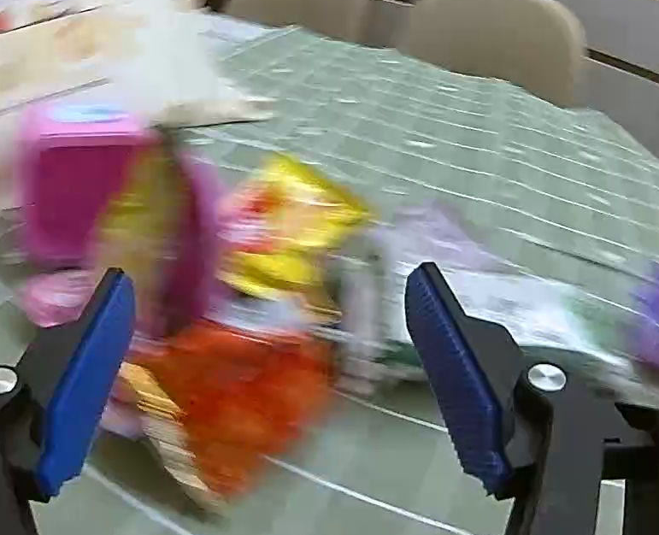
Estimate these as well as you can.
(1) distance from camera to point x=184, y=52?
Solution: Somewhere near 41.4 cm.
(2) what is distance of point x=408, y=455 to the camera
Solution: Roughly 22.5 cm from the viewpoint.
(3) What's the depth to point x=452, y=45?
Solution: About 96.8 cm from the camera.
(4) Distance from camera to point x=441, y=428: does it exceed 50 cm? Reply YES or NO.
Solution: NO
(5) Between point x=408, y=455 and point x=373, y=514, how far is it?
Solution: It comes to 3.5 cm.
